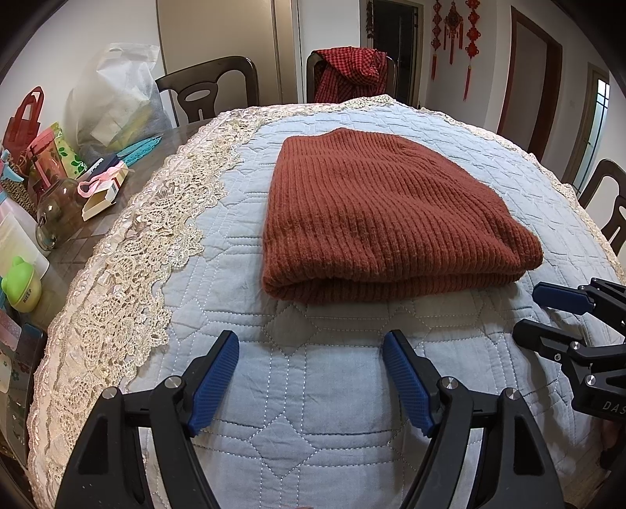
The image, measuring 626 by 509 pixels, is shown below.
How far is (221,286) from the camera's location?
0.14 m

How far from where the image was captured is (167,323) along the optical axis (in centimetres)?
12.6

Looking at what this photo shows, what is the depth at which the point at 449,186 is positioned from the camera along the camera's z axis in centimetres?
14.1

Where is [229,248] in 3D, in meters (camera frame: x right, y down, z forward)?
(-0.056, -0.015, 0.164)

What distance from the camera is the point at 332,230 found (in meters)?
0.12

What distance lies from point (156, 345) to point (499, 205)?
0.809ft

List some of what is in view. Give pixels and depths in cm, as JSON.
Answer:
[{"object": "folded rust-brown knitted sweater", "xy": [391, 219], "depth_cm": 11.6}, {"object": "quilt", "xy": [333, 391], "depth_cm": 10.2}]

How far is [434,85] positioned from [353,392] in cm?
355.5

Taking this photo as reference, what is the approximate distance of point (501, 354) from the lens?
0.339ft

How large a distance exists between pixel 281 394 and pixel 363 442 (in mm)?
45

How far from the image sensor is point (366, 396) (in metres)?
0.10

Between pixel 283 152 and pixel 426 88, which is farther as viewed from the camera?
pixel 426 88

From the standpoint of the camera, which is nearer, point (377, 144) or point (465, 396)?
point (465, 396)

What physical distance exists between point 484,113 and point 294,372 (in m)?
2.60

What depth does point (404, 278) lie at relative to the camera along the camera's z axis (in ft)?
0.37

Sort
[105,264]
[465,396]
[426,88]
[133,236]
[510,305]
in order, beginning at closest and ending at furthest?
1. [465,396]
2. [510,305]
3. [105,264]
4. [133,236]
5. [426,88]

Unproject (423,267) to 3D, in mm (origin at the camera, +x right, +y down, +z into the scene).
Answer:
(56, -1, 108)

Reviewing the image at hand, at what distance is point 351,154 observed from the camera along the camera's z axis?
0.18 metres
